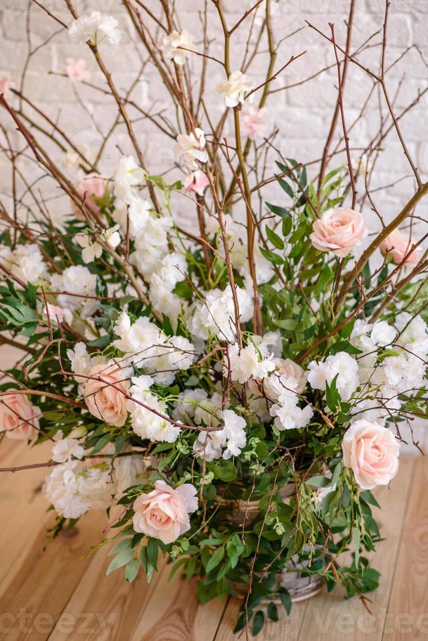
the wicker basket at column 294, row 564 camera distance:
64.4 in
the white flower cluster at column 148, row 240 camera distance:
58.4 in
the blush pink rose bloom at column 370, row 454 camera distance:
51.9 in
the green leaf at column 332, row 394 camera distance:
53.4 in
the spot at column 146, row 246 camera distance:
58.6 in
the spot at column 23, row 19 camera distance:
84.3 in
